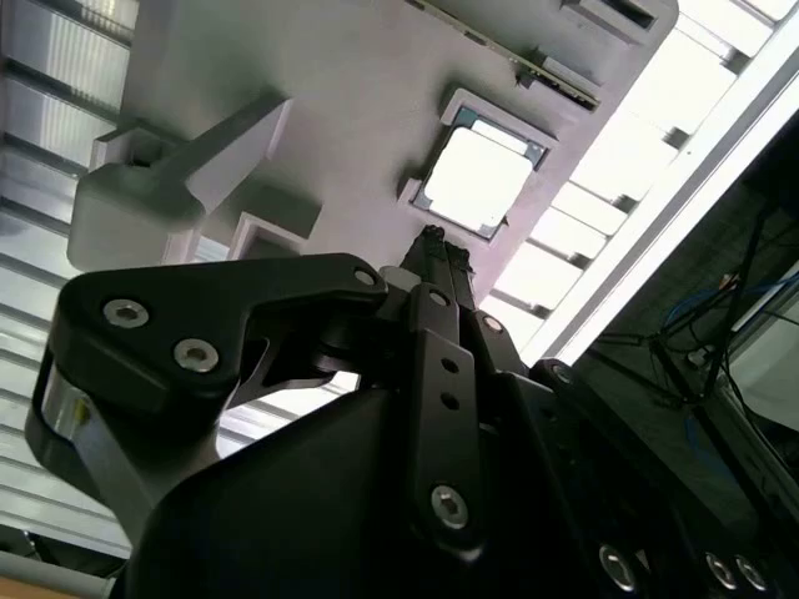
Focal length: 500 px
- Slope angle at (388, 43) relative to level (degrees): 0
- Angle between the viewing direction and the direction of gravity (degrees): 34
